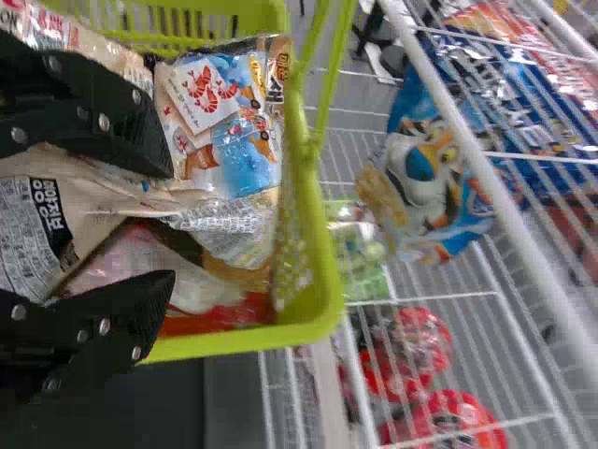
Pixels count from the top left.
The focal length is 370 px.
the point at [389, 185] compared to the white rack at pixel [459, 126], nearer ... the white rack at pixel [459, 126]
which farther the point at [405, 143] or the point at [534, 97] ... the point at [405, 143]
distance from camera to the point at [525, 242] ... 20.8 cm
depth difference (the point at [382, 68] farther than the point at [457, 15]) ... 168.9 cm
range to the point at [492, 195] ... 23.0 cm
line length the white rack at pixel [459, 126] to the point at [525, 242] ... 9.4 cm
